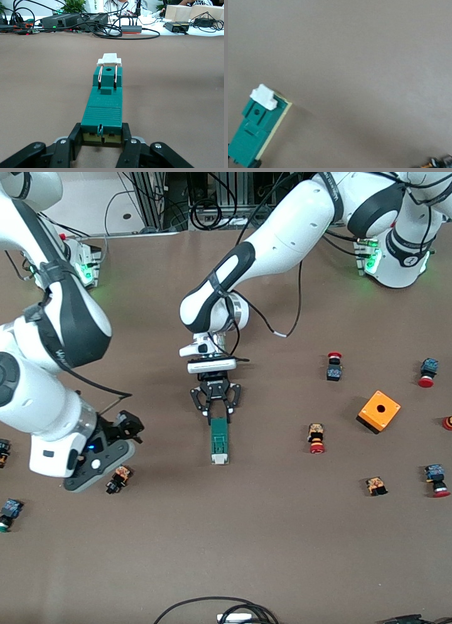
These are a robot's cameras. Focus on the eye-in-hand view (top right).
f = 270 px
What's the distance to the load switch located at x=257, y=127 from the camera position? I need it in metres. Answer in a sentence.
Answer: The z-distance from the camera to the load switch located at x=257, y=127 is 0.42 m.
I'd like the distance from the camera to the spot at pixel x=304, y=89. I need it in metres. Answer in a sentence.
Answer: The distance from the camera to the spot at pixel x=304, y=89 is 0.44 m.
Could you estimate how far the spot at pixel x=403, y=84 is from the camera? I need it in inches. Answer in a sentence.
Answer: Measured from the camera, the spot at pixel x=403, y=84 is 16 in away.
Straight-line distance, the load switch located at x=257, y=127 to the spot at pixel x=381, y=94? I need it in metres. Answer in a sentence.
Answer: The distance separating the load switch located at x=257, y=127 and the spot at pixel x=381, y=94 is roughly 0.19 m.
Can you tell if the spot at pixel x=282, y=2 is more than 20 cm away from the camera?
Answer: yes
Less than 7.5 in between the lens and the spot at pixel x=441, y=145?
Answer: no
